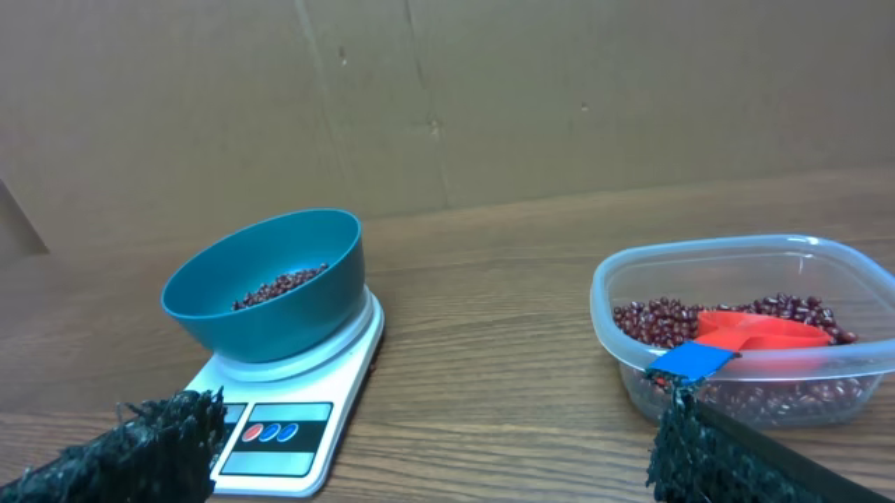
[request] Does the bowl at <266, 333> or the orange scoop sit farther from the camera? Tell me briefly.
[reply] The bowl is the more distant one.
